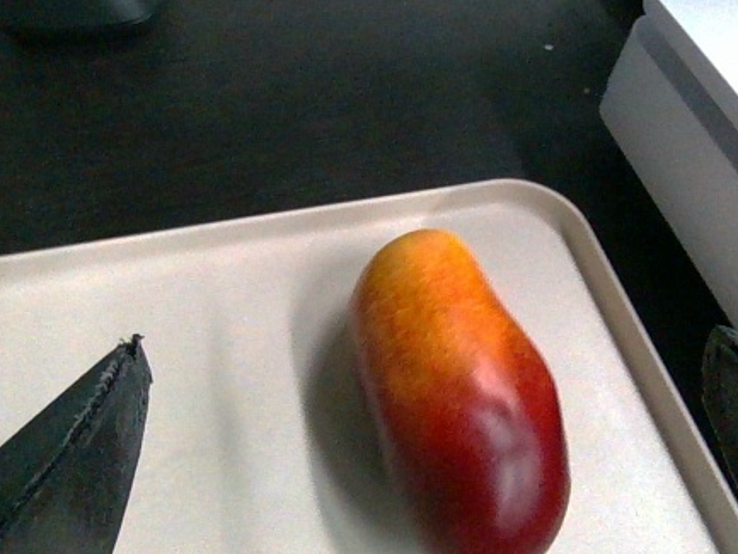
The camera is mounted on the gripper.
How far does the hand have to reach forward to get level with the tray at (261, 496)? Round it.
The tray at (261, 496) is 0.08 m ahead.

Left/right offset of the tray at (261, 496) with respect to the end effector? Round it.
0.04 m left, more or less.

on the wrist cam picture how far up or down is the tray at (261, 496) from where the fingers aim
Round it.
Estimate: 0.13 m down.

